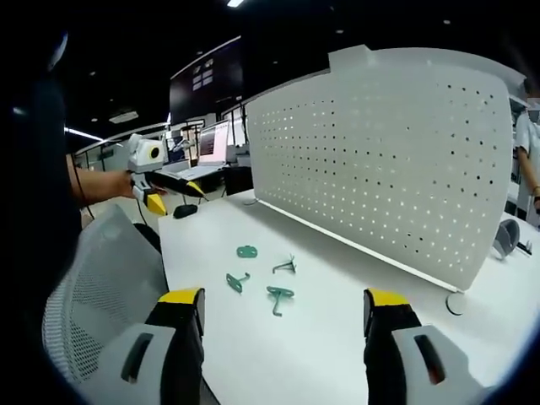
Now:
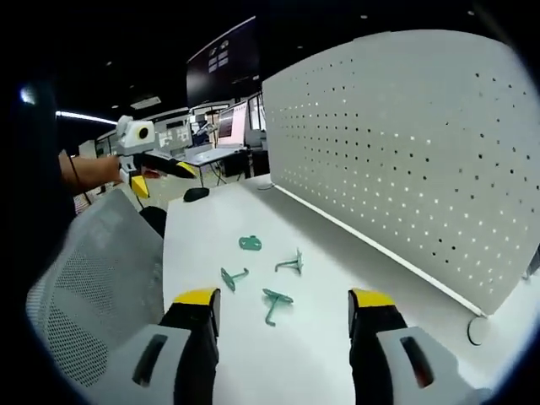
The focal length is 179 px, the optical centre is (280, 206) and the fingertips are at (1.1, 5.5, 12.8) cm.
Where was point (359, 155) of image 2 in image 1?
[336, 171]
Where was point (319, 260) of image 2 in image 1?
[308, 260]
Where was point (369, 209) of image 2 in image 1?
[347, 216]
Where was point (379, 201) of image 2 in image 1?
[355, 208]
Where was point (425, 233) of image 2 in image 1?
[396, 230]
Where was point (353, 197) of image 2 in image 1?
[332, 207]
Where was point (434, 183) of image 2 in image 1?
[403, 190]
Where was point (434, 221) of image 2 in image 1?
[402, 220]
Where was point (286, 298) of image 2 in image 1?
[288, 292]
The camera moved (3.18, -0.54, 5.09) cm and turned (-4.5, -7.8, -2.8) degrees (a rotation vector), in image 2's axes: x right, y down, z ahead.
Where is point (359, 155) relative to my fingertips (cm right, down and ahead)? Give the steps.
Same point in image 1: (336, 171)
Lens distortion: small
With the camera's turn undone = (336, 171) rotated by (4.5, 7.8, 2.8) degrees = (368, 157)
Disparity in x = 368 - 359 = 9 px, too small to triangulate
Depth ≈ 27.9 cm
Right of the camera ≈ 13.5 cm
Down from the camera ≈ -8.8 cm
From the fingertips = (right, down, depth) - fingertips = (13.5, -8.8, 27.9) - (1.1, 5.5, 12.8) = (12.4, -14.3, 15.1) cm
Between the fingers? no
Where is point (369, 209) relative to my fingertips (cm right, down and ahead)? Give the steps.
Same point in image 1: (347, 216)
Lens distortion: small
With the camera's turn undone = (347, 216) rotated by (4.5, 7.8, 2.8) degrees = (376, 206)
Disparity in x = 376 - 369 = 7 px, too small to triangulate
Depth ≈ 29.1 cm
Right of the camera ≈ 15.9 cm
Down from the camera ≈ 0.5 cm
From the fingertips = (right, down, depth) - fingertips = (15.9, 0.5, 29.1) - (1.1, 5.5, 12.8) = (14.8, -5.0, 16.3) cm
Between the fingers? no
